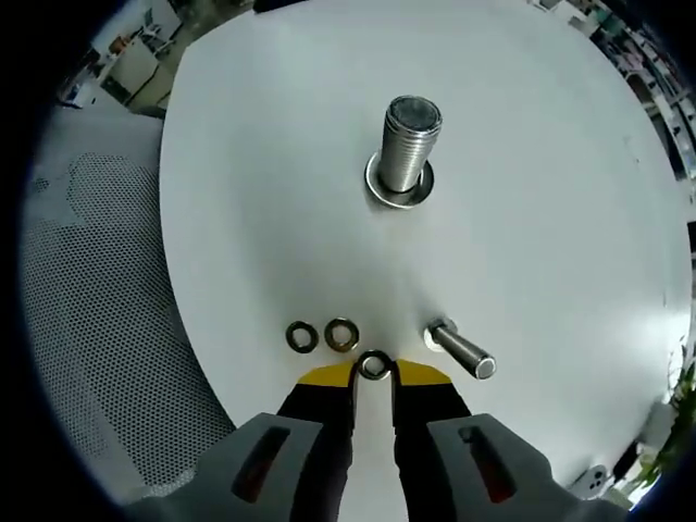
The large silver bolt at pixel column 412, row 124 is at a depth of 6 cm.
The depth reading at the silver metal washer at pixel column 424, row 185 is 11 cm.
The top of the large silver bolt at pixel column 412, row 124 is 7 cm above the table.
